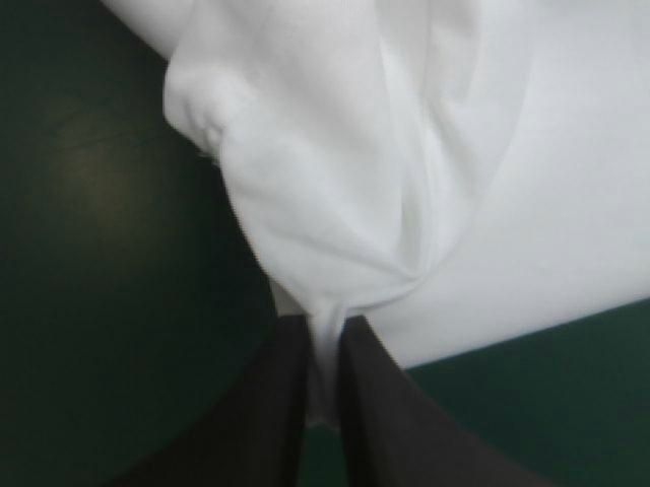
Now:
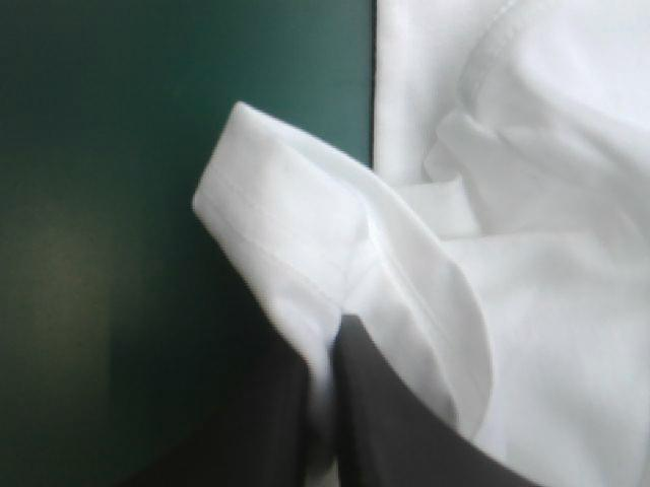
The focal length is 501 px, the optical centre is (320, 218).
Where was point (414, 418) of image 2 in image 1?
on the gripper
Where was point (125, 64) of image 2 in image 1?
out of view
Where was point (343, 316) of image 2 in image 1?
moved
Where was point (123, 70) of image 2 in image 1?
out of view
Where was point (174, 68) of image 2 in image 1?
out of view
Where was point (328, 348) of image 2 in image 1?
moved
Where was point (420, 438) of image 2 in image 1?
on the gripper
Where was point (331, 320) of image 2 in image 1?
moved
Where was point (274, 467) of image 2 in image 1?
on the gripper
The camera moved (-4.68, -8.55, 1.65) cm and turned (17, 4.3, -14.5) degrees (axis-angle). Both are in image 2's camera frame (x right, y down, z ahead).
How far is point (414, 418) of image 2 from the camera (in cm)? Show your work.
Same point in image 1: it moves with the camera, so can't triangulate
Depth ≈ 7.5 cm
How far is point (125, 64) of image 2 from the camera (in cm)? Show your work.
Same point in image 1: out of view, so can't triangulate
Depth ≈ 12.7 cm
